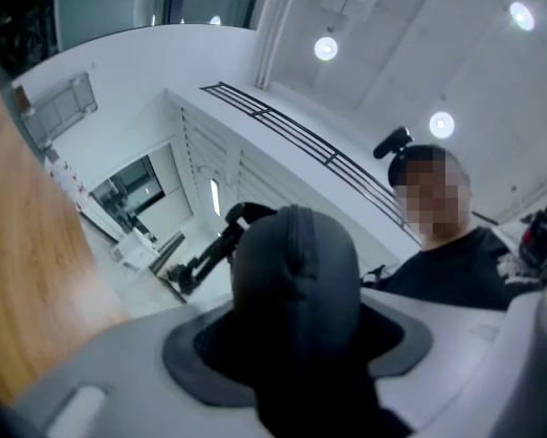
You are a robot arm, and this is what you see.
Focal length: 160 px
1. How far into the scene is the spot at (248, 88), counting from the camera? A rough figure will do. Tell me briefly.
Maybe 2.9 metres.
2. Measure the straight-line distance from the spot at (300, 99) to the spot at (248, 88). A rough figure will do. Tell me briefly.
Looks like 1.2 metres.
3. How far off is the spot at (333, 149) from whoever took this picture? A rough figure will do. Tell me briefly.
2.1 metres.
4. From the camera, how far is the spot at (300, 99)? A rough figure will do. Tell me briefly.
About 2.8 metres.
